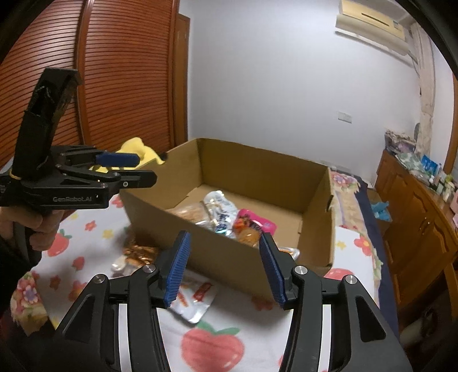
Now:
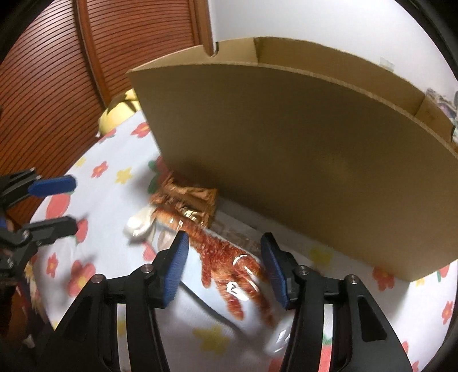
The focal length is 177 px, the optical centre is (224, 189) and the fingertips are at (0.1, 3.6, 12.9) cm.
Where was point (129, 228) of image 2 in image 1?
[114, 267]
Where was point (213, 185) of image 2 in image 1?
[157, 246]
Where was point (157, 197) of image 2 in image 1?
[127, 250]
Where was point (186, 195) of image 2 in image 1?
[142, 250]
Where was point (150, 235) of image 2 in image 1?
[124, 271]
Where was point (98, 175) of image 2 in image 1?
[89, 230]
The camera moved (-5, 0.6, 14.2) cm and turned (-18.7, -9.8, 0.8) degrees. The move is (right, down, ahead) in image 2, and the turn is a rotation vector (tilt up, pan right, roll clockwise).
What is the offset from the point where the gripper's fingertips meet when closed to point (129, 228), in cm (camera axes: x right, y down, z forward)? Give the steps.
Same point in image 1: (114, 267)
Lens distortion: too large to triangulate
Depth by eye: about 13.0 cm
Right of the camera: about -7.9 cm
Down from the camera: about 3.3 cm
Offset = (right, down, depth) - fingertips = (-7.9, 3.3, 13.0) - (0.1, 3.6, 12.9) = (-8.0, -0.3, 0.1) cm
Between the fingers? no
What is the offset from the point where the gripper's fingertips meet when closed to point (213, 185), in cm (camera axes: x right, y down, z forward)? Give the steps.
Same point in image 1: (157, 246)
Lens distortion: too large to triangulate
Depth by eye: about 15.9 cm
Right of the camera = (x - centre x) * depth / focal length = (213 - 224) * 15.9 / 177 = -1.0 cm
Down from the camera = (y - centre y) * depth / focal length = (185 - 189) * 15.9 / 177 = -0.4 cm
Offset = (right, down, depth) - fingertips = (-1.0, -0.4, 15.9) - (0.1, 3.6, 12.9) = (-1.1, -4.0, 3.0) cm
Between the fingers? no
